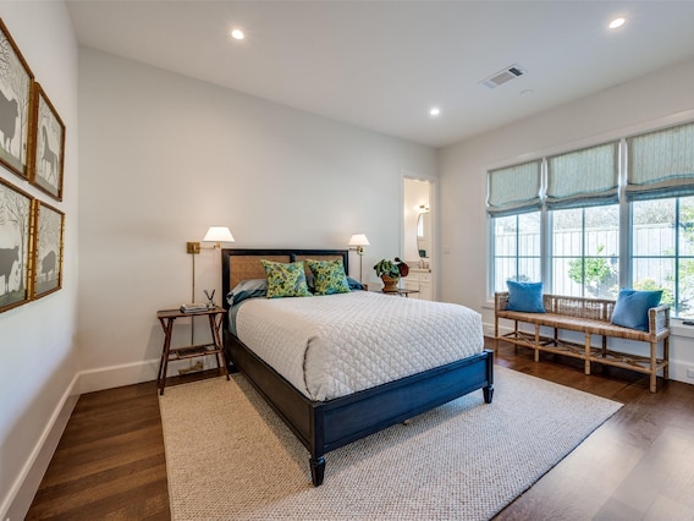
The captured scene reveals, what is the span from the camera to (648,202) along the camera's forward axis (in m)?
3.30

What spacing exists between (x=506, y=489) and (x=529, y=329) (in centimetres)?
309

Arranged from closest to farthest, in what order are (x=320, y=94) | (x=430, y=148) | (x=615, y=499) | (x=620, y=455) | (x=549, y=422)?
1. (x=615, y=499)
2. (x=620, y=455)
3. (x=549, y=422)
4. (x=320, y=94)
5. (x=430, y=148)

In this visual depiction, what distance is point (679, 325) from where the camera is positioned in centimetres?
304

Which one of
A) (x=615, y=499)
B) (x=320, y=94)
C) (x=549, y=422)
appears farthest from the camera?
(x=320, y=94)

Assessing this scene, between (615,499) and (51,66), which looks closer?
(615,499)

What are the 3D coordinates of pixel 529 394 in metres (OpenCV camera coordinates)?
(1.56, 1.14, 2.74)

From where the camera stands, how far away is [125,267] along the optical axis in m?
3.05

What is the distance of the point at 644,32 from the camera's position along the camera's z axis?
2.58 m

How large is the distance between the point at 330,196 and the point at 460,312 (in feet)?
8.13

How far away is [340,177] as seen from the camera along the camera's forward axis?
14.5ft

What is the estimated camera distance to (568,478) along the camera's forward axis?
172 cm

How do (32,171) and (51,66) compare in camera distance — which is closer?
(32,171)

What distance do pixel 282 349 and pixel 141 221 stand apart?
211 cm

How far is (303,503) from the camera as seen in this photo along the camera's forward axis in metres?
1.57

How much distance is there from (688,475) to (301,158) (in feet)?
13.7

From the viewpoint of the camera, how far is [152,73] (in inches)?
126

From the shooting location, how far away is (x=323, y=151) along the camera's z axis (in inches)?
168

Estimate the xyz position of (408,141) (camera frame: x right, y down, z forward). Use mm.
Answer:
(982, -1880, 5093)

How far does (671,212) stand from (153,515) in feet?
15.5

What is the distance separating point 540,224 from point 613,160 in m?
1.02

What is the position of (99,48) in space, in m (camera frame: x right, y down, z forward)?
(-2.20, -1.89, 2.93)

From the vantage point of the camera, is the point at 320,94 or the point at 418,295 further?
the point at 418,295
